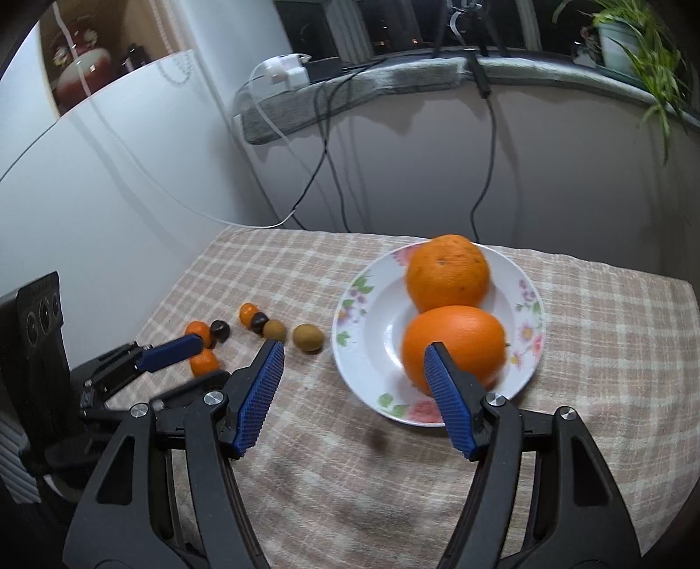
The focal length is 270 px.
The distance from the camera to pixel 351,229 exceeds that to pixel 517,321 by 15.2 in.
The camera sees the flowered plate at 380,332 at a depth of 9.3 in.
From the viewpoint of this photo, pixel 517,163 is 12.4 in away.
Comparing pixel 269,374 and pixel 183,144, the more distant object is pixel 183,144.
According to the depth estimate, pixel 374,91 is 12.2 in from the camera.
